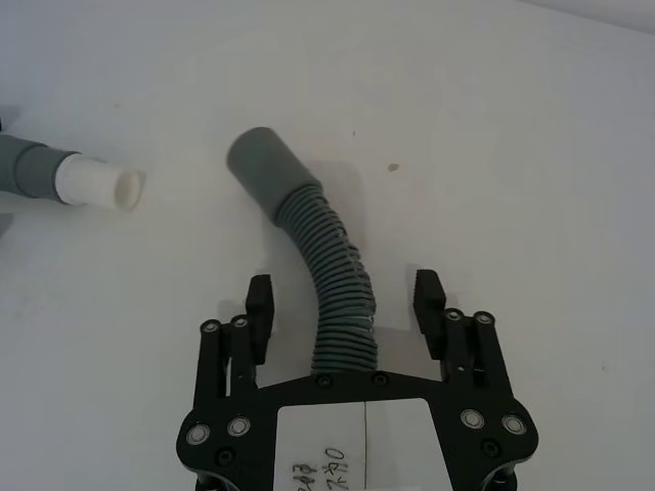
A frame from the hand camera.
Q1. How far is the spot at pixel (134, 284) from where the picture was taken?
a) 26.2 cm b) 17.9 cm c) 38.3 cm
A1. b

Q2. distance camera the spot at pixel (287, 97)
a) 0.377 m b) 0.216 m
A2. b

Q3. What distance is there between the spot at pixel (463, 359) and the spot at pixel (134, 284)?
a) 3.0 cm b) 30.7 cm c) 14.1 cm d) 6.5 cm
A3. c

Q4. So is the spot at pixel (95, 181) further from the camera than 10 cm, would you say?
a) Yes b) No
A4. a

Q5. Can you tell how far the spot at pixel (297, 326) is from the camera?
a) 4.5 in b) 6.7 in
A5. b

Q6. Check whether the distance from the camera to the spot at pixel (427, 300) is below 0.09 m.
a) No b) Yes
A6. a

